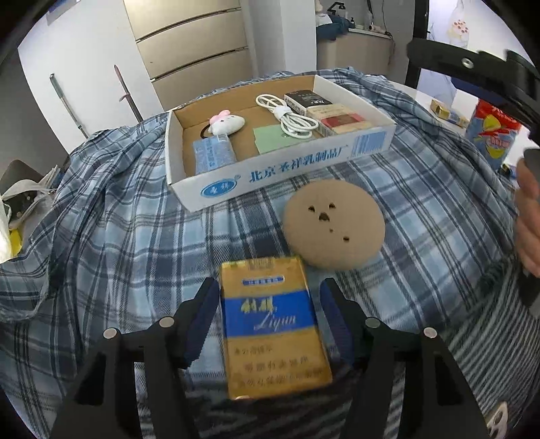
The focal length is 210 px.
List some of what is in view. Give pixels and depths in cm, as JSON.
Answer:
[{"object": "plaid cloth", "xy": [118, 236], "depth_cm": 17.2}, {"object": "cardboard box", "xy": [287, 168], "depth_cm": 18.0}]

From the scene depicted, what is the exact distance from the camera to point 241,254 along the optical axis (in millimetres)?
159

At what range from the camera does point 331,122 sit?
20.8 centimetres

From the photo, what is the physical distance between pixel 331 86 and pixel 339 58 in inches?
51.23

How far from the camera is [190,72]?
75.7 centimetres

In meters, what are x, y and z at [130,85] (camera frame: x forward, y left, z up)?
(0.836, 0.869, 0.884)

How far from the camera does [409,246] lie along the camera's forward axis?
147 millimetres

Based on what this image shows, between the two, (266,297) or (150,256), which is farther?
(150,256)

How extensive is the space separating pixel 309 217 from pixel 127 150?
28.4cm

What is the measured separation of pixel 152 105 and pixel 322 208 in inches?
56.85

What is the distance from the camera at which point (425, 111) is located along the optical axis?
20.7cm

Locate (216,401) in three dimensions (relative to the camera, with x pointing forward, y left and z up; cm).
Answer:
(9.6, 3.5, -11.3)

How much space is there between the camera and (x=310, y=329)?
0.098m

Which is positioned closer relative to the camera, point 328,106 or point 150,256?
point 150,256

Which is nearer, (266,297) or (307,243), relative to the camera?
(266,297)

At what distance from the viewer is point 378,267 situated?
0.467 feet

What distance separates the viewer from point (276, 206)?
0.182 meters

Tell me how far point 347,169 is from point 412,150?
0.116 meters
